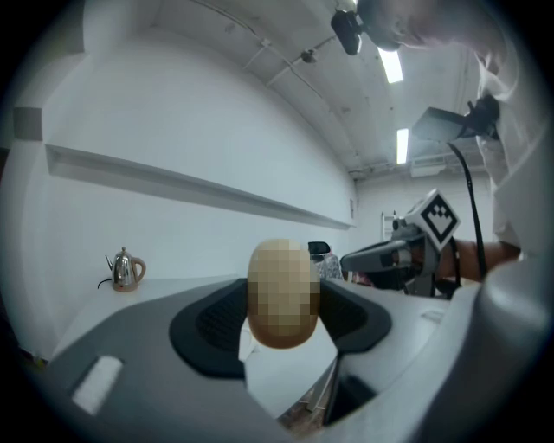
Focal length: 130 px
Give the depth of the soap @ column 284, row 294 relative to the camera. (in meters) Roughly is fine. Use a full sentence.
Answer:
From the lens, the soap @ column 284, row 294 is about 0.08 m away.
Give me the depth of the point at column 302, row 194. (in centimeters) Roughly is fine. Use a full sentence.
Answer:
The estimated depth of the point at column 302, row 194 from the camera is 159 cm.
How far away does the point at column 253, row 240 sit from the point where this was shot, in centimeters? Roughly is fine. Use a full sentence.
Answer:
The point at column 253, row 240 appears at a camera distance of 123 cm.
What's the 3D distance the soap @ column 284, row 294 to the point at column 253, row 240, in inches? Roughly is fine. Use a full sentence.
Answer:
The distance of the soap @ column 284, row 294 from the point at column 253, row 240 is about 47 in.
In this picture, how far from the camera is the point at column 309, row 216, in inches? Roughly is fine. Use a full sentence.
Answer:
The point at column 309, row 216 lies at roughly 77 in from the camera.
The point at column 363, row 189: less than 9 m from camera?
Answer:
Yes
